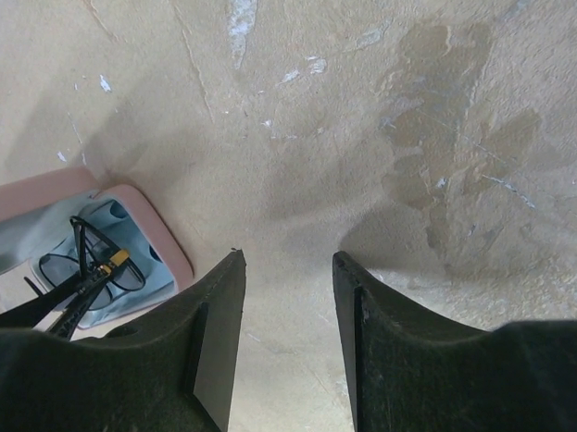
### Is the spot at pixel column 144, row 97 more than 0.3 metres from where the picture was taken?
no

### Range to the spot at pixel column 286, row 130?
0.137 metres

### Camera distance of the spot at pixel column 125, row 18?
0.151 metres

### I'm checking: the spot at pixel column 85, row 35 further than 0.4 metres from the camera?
no

